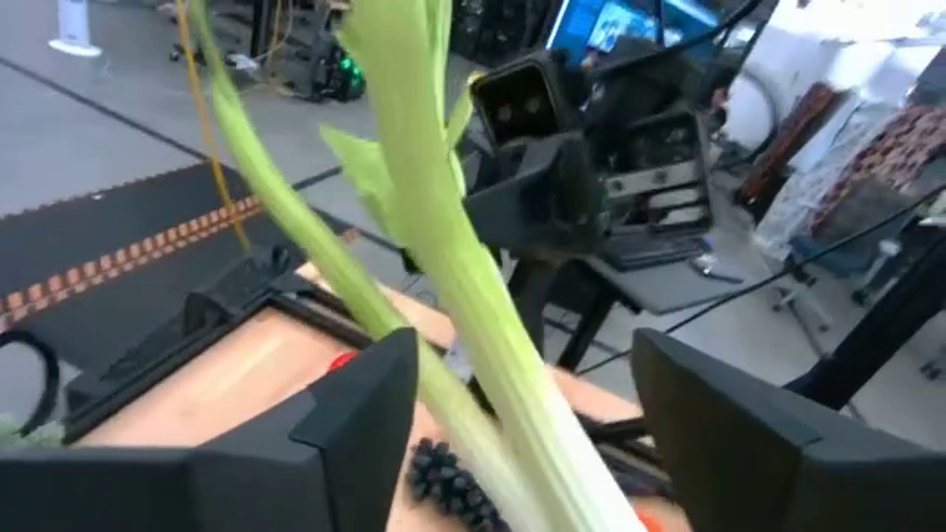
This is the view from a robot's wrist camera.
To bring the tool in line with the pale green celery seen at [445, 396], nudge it left.
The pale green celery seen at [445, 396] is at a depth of 6.7 inches.
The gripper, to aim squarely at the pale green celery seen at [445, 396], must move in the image down.
